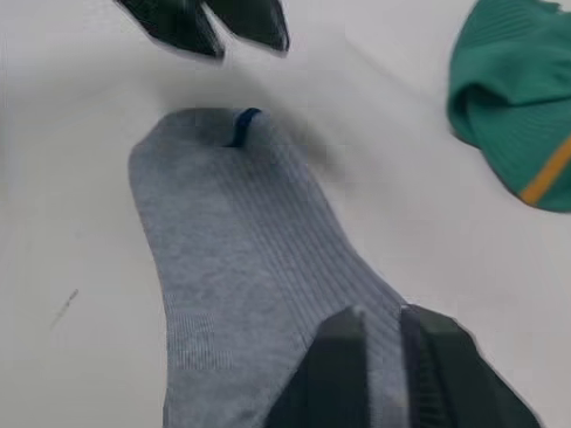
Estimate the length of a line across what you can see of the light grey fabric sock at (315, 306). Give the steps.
Physical size ~ 8.4 cm
Opposite edges: (167, 326), (398, 296)
Size in pixels = sqrt((398 - 167)**2 + (326 - 296)**2) = 233 px
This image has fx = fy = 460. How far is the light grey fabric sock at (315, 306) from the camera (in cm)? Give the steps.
Distance = focal length * physical size / size in pixels = 460 * 8.4 / 233 = 16.6 cm
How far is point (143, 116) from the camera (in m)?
0.271
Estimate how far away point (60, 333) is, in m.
0.188
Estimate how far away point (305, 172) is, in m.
0.209
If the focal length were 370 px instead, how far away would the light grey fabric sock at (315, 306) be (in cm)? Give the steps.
Distance = focal length * physical size / size in pixels = 370 * 8.4 / 233 = 13.3 cm
